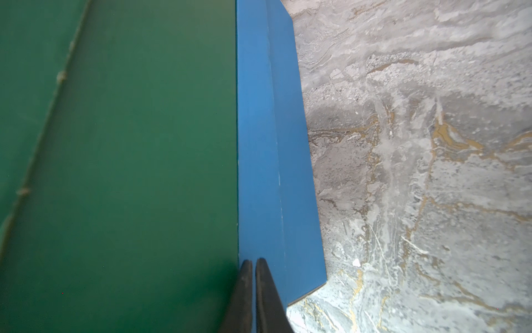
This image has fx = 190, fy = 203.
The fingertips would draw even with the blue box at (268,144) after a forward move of 72 millimeters.
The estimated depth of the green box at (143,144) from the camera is 70 millimeters.
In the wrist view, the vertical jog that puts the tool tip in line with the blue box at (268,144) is 37 millimeters up.
